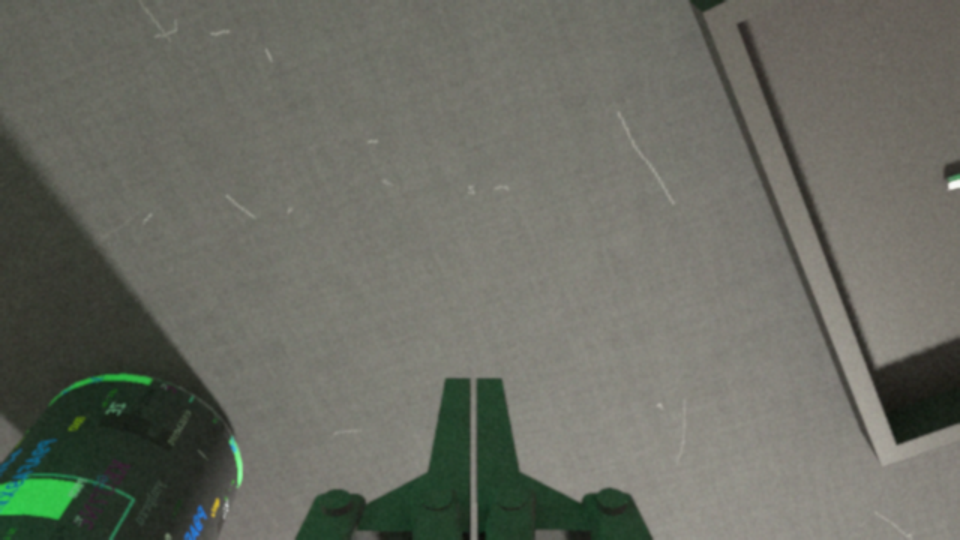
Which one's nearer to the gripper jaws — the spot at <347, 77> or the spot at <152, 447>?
spot at <347, 77>
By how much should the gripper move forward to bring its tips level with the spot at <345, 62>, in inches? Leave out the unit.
4.2
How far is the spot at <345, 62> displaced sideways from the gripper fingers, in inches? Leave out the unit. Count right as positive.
-1.5
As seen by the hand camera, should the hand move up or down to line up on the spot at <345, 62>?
up
